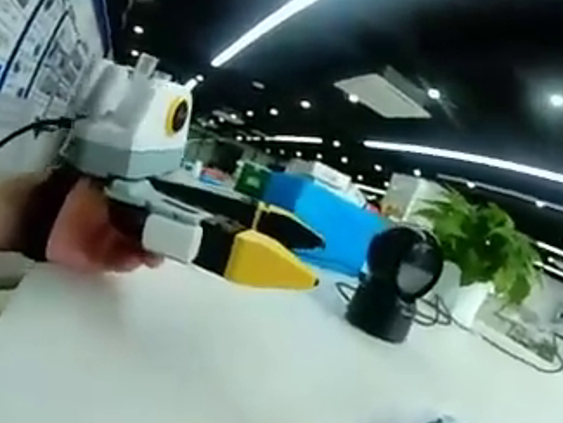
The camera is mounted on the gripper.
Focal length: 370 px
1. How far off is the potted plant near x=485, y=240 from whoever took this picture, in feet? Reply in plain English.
Around 2.5 feet.
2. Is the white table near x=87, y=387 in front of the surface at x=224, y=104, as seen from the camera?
yes
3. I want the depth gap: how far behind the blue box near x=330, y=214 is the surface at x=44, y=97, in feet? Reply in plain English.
The surface at x=44, y=97 sits 8.4 feet further back.
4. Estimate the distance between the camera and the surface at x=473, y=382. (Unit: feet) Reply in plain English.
That's 1.2 feet.
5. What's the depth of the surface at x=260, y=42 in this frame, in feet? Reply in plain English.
Roughly 14.9 feet.
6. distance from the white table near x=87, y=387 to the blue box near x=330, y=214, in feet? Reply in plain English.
I get 2.1 feet.
